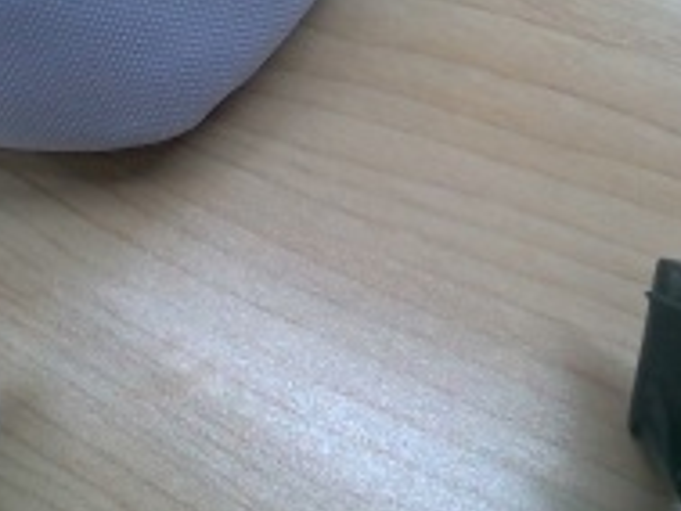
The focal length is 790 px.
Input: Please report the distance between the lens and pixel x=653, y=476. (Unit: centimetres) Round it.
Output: 10 centimetres or so.
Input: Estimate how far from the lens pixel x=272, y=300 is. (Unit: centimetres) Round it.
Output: The depth is 11 centimetres.
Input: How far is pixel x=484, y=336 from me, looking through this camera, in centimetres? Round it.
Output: 11 centimetres or so.
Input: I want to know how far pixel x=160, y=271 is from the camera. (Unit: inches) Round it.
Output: Approximately 4 inches.
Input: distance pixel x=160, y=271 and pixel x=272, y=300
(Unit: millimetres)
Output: 16 millimetres
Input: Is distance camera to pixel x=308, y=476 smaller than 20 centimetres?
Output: yes
